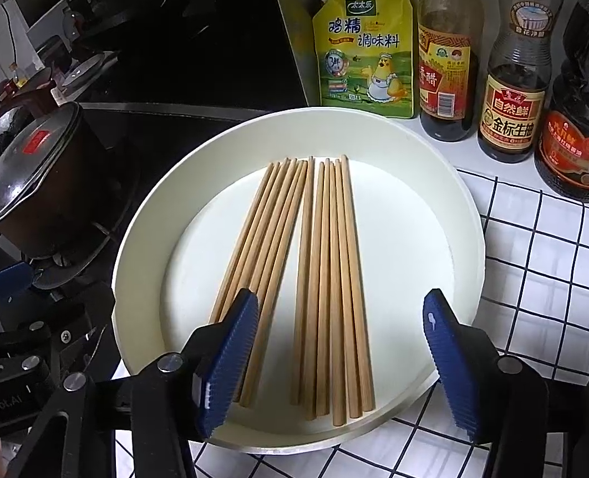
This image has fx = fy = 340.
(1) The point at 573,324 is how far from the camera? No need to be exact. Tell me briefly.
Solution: The point at 573,324 appears at a camera distance of 0.21 m.
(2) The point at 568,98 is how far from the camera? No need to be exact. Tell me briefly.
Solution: The point at 568,98 appears at a camera distance of 0.21 m.
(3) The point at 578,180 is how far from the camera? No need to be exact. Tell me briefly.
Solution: The point at 578,180 appears at a camera distance of 0.24 m.
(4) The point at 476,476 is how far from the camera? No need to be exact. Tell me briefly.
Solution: The point at 476,476 appears at a camera distance of 0.18 m.
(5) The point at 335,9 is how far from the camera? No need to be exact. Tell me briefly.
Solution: The point at 335,9 appears at a camera distance of 0.33 m.
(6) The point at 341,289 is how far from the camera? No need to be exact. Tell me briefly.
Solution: The point at 341,289 appears at a camera distance of 0.26 m.
